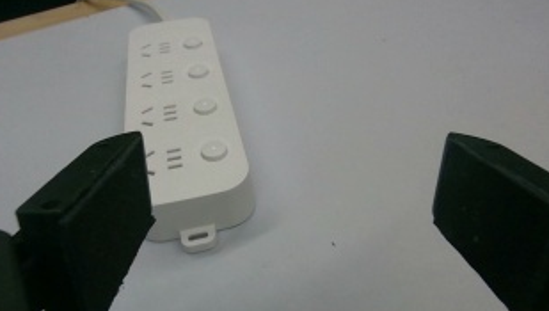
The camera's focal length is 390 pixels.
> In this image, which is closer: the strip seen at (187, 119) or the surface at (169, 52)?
strip seen at (187, 119)
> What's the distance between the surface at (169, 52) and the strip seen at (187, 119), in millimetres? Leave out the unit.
87
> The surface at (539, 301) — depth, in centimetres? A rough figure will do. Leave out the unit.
8
